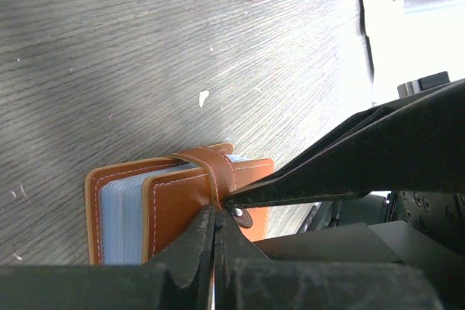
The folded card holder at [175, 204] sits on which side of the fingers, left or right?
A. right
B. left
B. left

